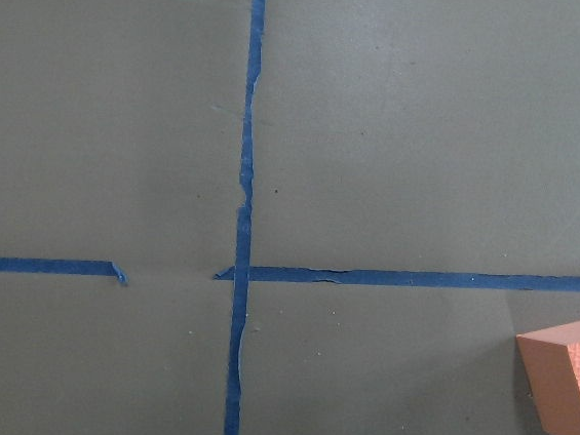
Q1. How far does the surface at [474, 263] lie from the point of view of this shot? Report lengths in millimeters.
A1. approximately 318 mm

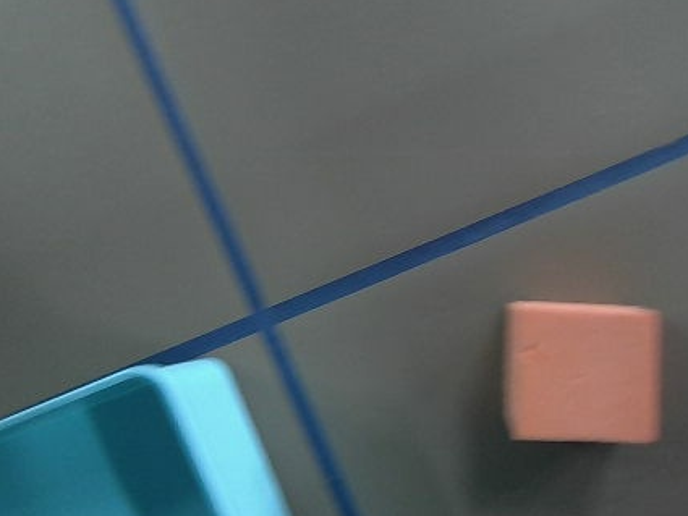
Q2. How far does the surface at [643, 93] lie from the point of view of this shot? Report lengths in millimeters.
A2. approximately 374 mm

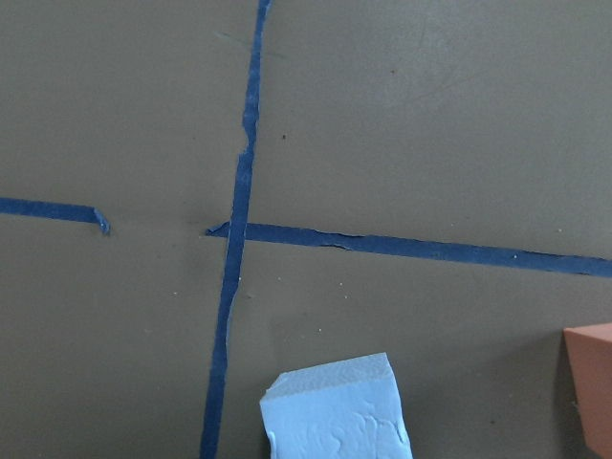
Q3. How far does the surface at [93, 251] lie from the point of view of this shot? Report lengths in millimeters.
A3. approximately 266 mm

